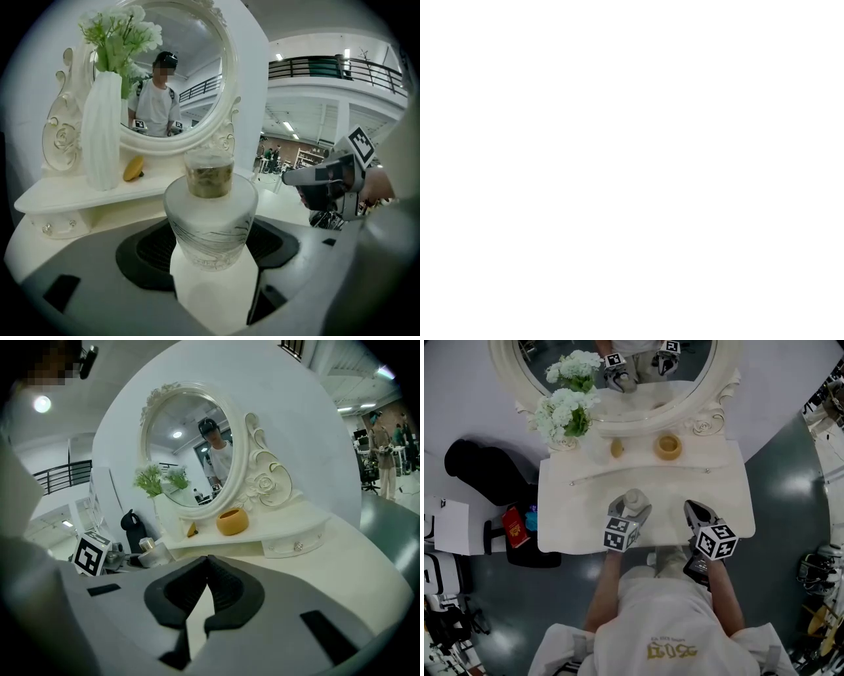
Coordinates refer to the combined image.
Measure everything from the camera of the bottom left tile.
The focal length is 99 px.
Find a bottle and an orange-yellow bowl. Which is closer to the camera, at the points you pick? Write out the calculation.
Bottle: at (149, 551), depth ≈ 16.9 cm
Orange-yellow bowl: at (233, 521), depth ≈ 26.4 cm
Depths: 16.9 < 26.4
Answer: bottle
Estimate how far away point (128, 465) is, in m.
0.686
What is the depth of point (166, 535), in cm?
53.5
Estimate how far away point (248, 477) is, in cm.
29.8
